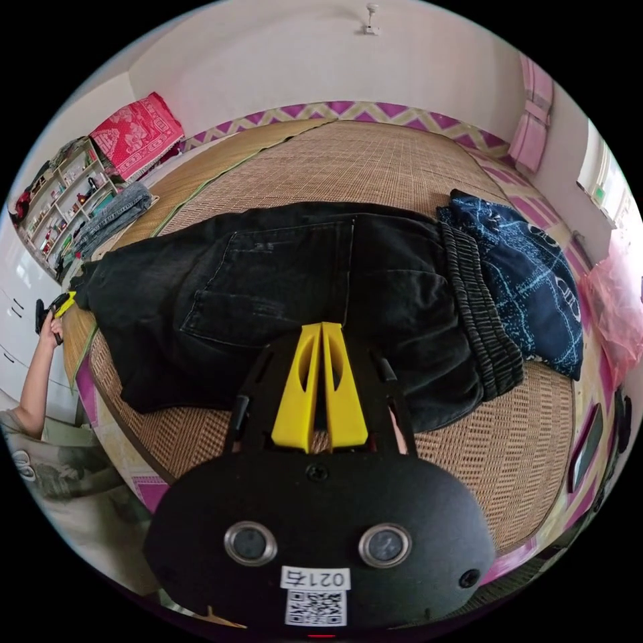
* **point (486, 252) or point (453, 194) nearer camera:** point (486, 252)
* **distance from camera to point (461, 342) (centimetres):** 22.3
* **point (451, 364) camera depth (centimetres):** 21.2
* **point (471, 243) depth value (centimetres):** 26.8
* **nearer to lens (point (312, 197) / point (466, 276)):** point (466, 276)
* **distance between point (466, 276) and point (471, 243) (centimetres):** 8.4
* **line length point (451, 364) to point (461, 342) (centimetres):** 3.8
